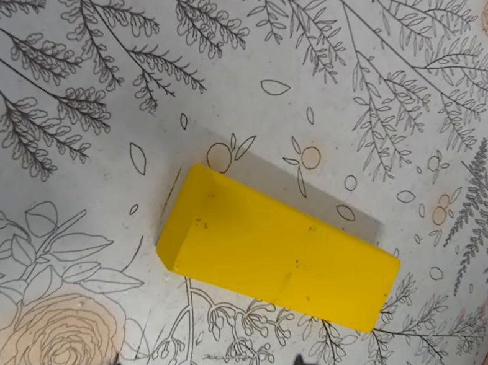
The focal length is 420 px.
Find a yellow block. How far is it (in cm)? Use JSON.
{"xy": [238, 241], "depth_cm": 12.6}
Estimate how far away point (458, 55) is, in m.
0.17
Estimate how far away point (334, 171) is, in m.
0.15
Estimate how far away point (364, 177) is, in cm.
16.2
